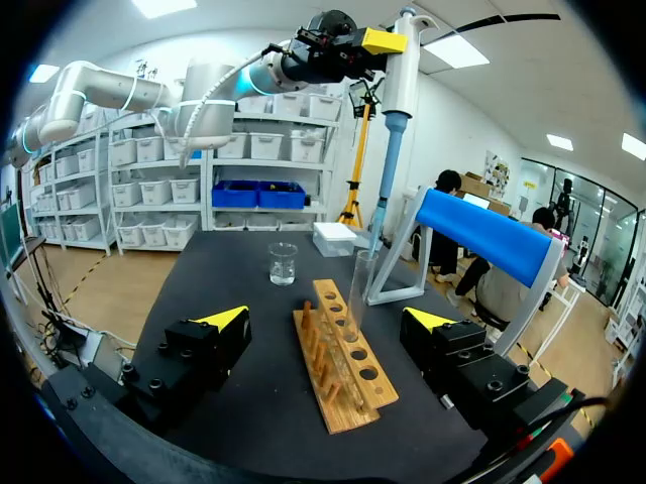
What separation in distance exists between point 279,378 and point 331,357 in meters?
0.086

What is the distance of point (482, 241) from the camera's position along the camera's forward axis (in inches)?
9.85

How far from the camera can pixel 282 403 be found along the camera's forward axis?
0.705ft

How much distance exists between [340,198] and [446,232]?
2.300 metres

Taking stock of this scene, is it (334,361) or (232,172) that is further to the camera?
(232,172)

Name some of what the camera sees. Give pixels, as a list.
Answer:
- clear glass test tube [358,292]

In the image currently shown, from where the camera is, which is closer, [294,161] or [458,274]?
[294,161]

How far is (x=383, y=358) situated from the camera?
0.310 metres

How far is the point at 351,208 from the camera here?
200.8 cm

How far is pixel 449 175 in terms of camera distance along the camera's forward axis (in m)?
1.516

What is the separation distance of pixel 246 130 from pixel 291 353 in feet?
7.203

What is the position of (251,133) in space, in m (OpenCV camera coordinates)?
(-0.647, -0.876, 1.597)

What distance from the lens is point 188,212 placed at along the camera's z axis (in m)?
1.898

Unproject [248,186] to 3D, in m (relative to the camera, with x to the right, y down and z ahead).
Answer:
(-0.829, -0.525, 2.102)

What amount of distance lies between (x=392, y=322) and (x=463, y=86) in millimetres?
3535

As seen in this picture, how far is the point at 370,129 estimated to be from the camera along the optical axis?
7.702 feet

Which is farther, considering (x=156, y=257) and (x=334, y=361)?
(x=156, y=257)

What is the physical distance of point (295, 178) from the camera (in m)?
2.370
